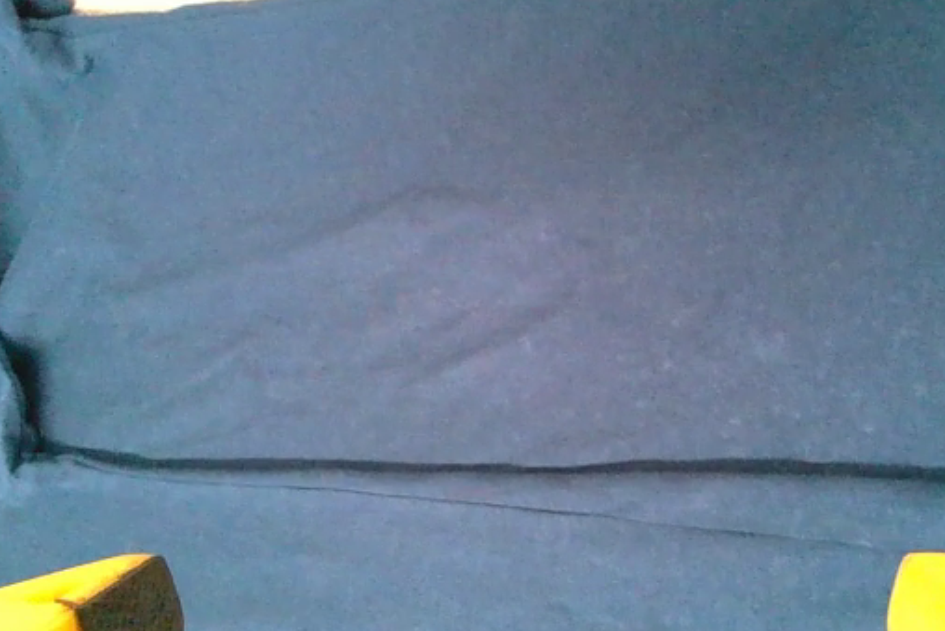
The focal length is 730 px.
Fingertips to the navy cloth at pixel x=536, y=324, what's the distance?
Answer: 6 in
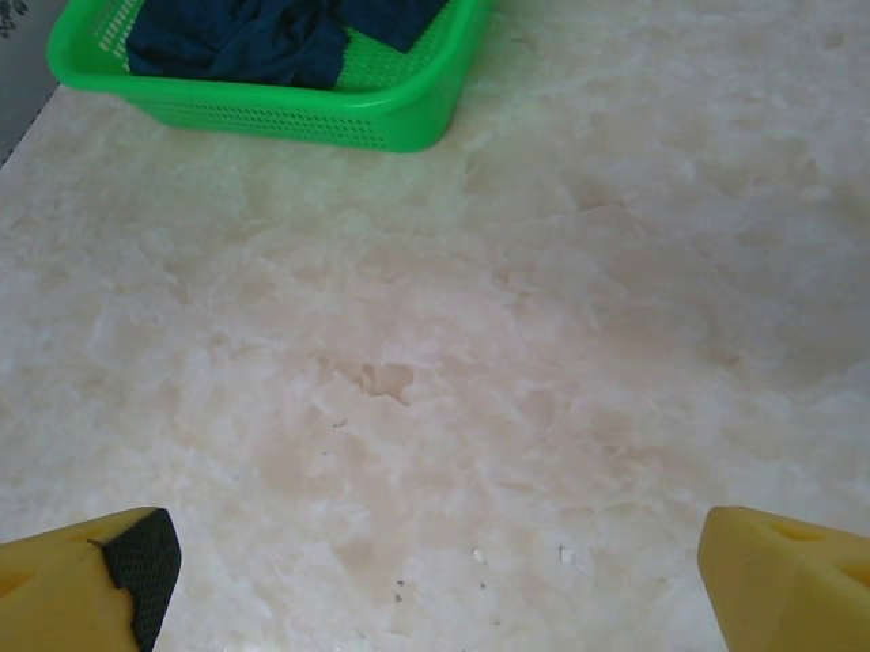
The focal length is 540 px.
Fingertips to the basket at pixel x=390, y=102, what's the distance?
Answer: 12 in
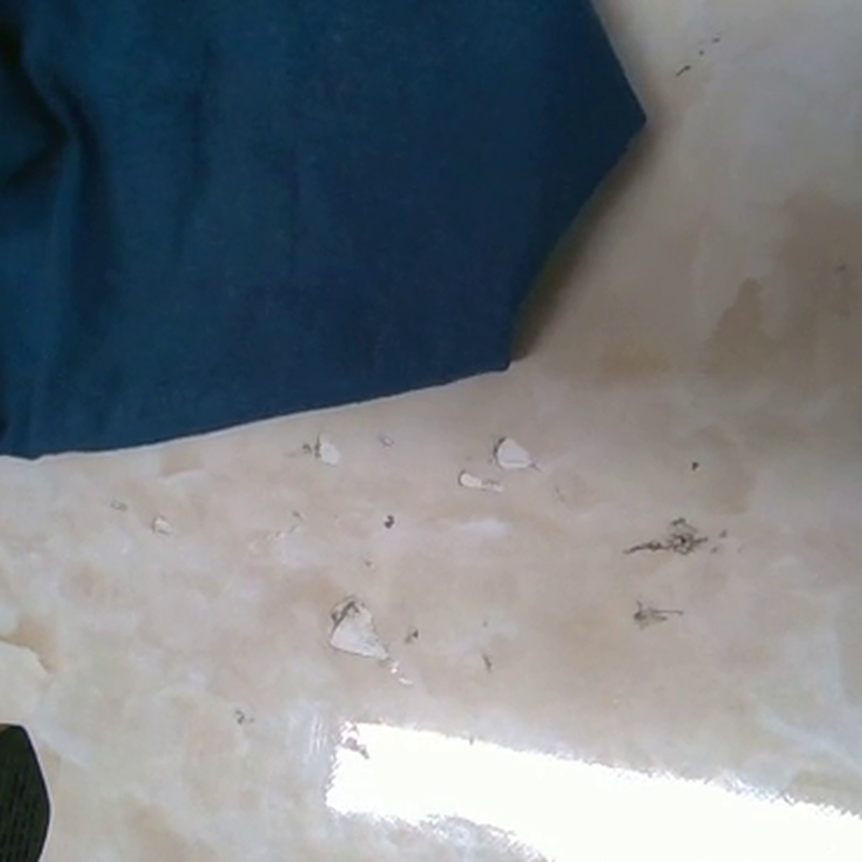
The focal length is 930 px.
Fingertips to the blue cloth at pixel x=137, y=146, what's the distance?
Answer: 7 in
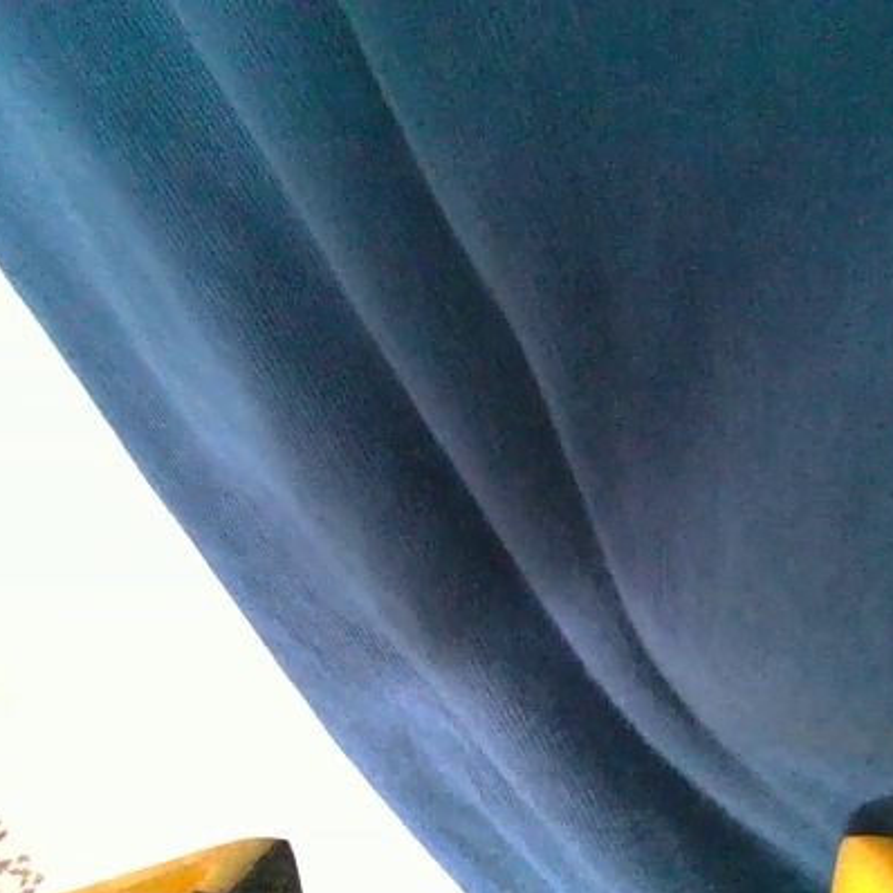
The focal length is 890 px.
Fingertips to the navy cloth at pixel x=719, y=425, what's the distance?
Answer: 2 in
